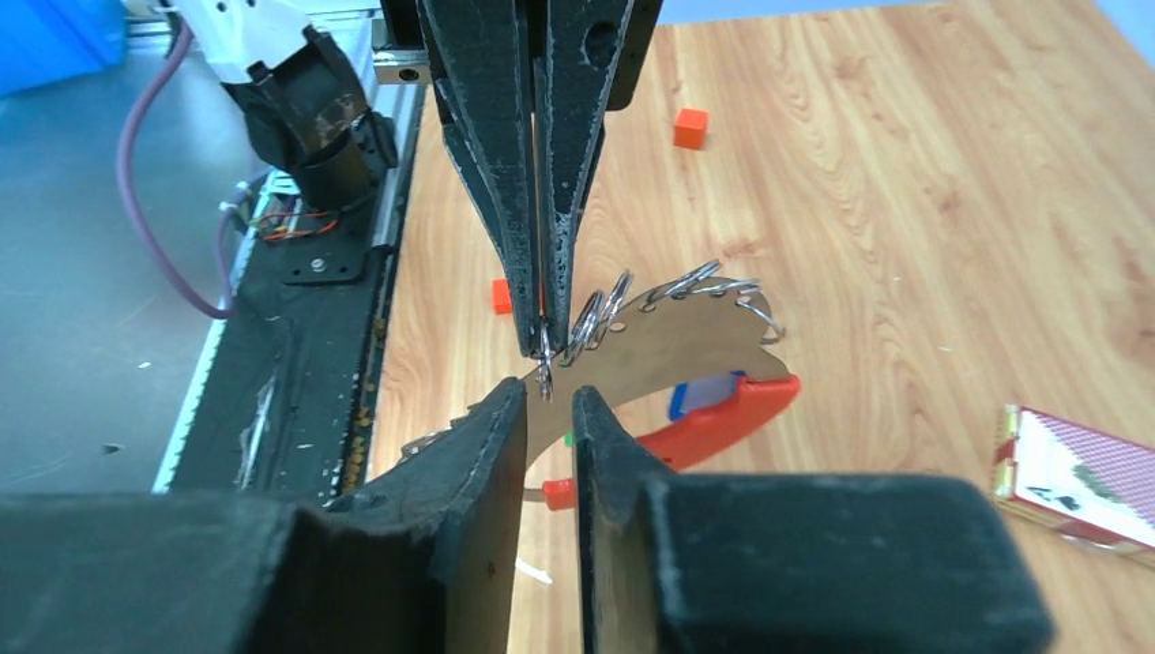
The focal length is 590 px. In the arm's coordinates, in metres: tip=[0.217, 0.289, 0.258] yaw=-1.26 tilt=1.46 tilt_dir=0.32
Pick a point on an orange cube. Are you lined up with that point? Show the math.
Orange cube: at (691, 121)
Spot straight below the gripper: (580, 577)
Error right in the image: about 0.103 m
Error up in the image: about 0.376 m
Image right, in the arm's axes = (cos(yaw), sin(yaw)) = (cos(-1.26), sin(-1.26)) = (0.306, -0.952)
Image up, in the arm's axes = (-sin(yaw), cos(yaw)) = (0.952, 0.306)
Move = error right * image right + error up * image up = 0.103 * (0.306, -0.952) + 0.376 * (0.952, 0.306) = (0.389, 0.017) m
Target = tip + move = (0.217, 0.289) + (0.389, 0.017) = (0.606, 0.306) m
Length of the move = sqrt(0.389^2 + 0.017^2) = 0.389 m
Lined up (within 0.02 m)? 0.389 >= 0.02, so no
